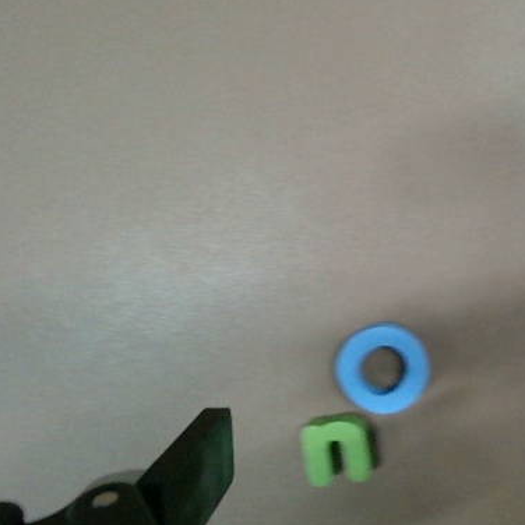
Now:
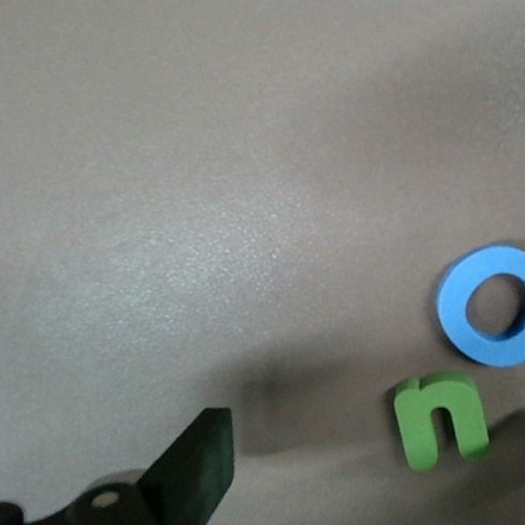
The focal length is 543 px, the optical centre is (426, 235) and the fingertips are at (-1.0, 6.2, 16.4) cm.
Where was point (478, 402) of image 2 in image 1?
[364, 439]
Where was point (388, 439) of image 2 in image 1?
[293, 463]
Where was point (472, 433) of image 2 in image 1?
[359, 462]
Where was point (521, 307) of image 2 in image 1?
[402, 371]
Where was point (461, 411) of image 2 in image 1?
[351, 444]
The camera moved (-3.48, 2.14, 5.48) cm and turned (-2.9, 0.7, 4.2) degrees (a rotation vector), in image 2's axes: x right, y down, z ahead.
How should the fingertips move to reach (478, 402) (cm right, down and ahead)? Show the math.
In image 1: (364, 439)
Lens distortion: small
With the camera's turn undone = (364, 439) rotated by (2.9, -0.7, -4.2) degrees = (372, 413)
Shift in x = 372 - 478 = -106 px
Pixels from centre = 372 - 426 = -54 px
Depth = (focal length * move right - pixels from centre * move ahead) / shift = (543 * (-3.48) - (-54) * 5.48) / (-106) = (-1889.64 - (-295.92)) / (-106) = -1593.72 / (-106) = 15.0 cm
Right of the camera = (x - centre x) * depth / focal length = (478 - 426) * 15.0 / 543 = 1.4 cm
Down from the camera = (y - centre y) * depth / focal length = (402 - 235) * 15.0 / 543 = 4.6 cm
Offset = (right, down, depth) - fingertips = (1.4, 4.6, 15.0) - (-1.0, 6.2, 16.4) = (2.4, -1.6, -1.4) cm
Between the fingers? maybe
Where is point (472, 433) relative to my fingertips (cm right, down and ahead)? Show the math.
In image 1: (359, 462)
Lens distortion: small
With the camera's turn undone = (359, 462) rotated by (2.9, -0.7, -4.2) degrees = (369, 435)
Shift in x = 369 - 472 = -103 px
Pixels from centre = 369 - 426 = -57 px
Depth = (focal length * move right - pixels from centre * move ahead) / shift = (543 * (-3.48) - (-57) * 5.48) / (-103) = (-1889.64 - (-312.36)) / (-103) = -1577.28 / (-103) = 15.3 cm
Right of the camera = (x - centre x) * depth / focal length = (472 - 426) * 15.3 / 543 = 1.3 cm
Down from the camera = (y - centre y) * depth / focal length = (433 - 235) * 15.3 / 543 = 5.6 cm
Offset = (right, down, depth) - fingertips = (1.3, 5.6, 15.3) - (-1.0, 6.2, 16.4) = (2.3, -0.6, -1.1) cm
Between the fingers? maybe
